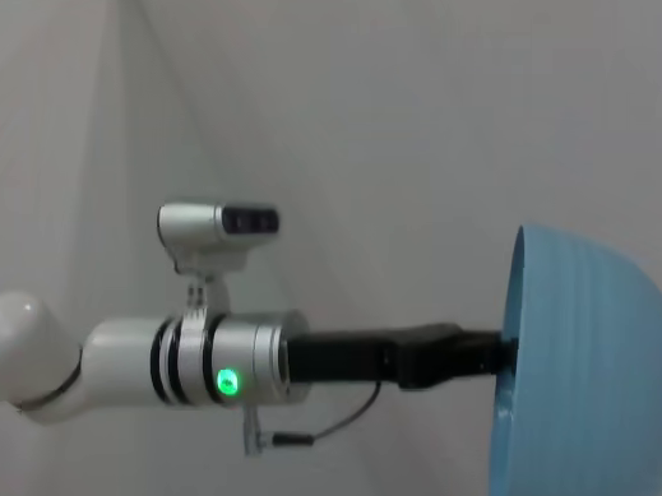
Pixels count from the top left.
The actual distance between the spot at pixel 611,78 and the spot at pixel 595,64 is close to 17 millimeters.
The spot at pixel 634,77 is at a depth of 598 millimeters.
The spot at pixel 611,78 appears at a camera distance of 611 millimeters.
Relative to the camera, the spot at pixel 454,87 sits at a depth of 711 millimeters.
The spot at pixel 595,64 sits 615 millimeters from the camera.
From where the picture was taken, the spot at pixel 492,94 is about 687 millimeters away.
